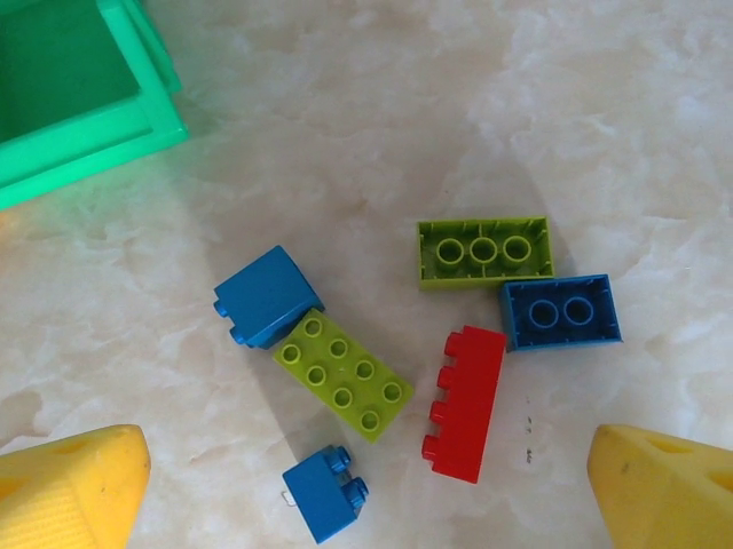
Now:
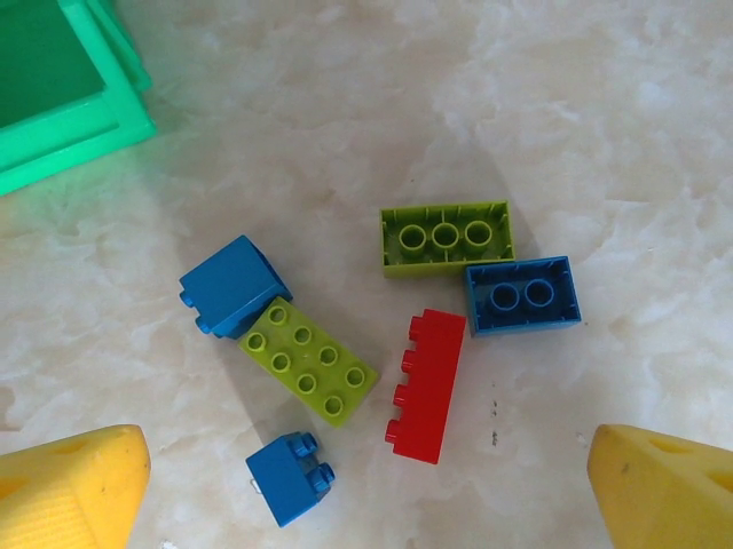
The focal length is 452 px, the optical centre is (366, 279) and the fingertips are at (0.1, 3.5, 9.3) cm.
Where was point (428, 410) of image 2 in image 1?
[468, 428]
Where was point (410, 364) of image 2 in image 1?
[449, 381]
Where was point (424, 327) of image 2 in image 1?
[463, 344]
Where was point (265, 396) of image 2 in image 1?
[297, 407]
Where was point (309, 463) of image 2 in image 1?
[343, 478]
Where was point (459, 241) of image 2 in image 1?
[497, 256]
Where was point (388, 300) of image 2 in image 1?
[423, 313]
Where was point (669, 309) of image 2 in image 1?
[706, 328]
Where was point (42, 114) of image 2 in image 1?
[75, 118]
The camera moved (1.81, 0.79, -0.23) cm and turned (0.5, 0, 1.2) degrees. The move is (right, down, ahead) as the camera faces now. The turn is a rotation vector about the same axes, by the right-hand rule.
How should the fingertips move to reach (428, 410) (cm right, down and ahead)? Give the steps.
Match in image 1: (468, 428)
Lens distortion: small
With the camera's turn undone = (468, 428) rotated by (-0.5, 0, -1.2) degrees = (471, 430)
Parallax in x = 471 - 428 = 43 px
Pixels from centre = 471 - 366 = 105 px
Depth = (focal length * move right - pixels from centre * move ahead) / parallax = (452 * 1.81 - 105 * (-0.23)) / 43 = (818.12 - (-24.15)) / 43 = 842.27 / 43 = 19.6 cm
Right of the camera = (x - centre x) * depth / focal length = (428 - 366) * 19.6 / 452 = 2.7 cm
Down from the camera = (y - centre y) * depth / focal length = (410 - 279) * 19.6 / 452 = 5.7 cm
From the fingertips = (right, down, depth) - fingertips = (2.7, 5.7, 19.6) - (0.1, 3.5, 9.3) = (2.6, 2.2, 10.3) cm
Between the fingers? no
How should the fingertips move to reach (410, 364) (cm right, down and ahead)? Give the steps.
Match in image 1: (449, 381)
Lens distortion: small
With the camera's turn undone = (449, 381) rotated by (-0.5, 0, -1.2) degrees = (451, 383)
Parallax in x = 451 - 410 = 41 px
Pixels from centre = 451 - 366 = 85 px
Depth = (focal length * move right - pixels from centre * move ahead) / parallax = (452 * 1.81 - 85 * (-0.23)) / 41 = (818.12 - (-19.55)) / 41 = 837.67 / 41 = 20.4 cm
Right of the camera = (x - centre x) * depth / focal length = (410 - 366) * 20.4 / 452 = 2.0 cm
Down from the camera = (y - centre y) * depth / focal length = (364 - 279) * 20.4 / 452 = 3.8 cm
From the fingertips = (right, down, depth) - fingertips = (2.0, 3.8, 20.4) - (0.1, 3.5, 9.3) = (1.9, 0.3, 11.1) cm
Between the fingers? no
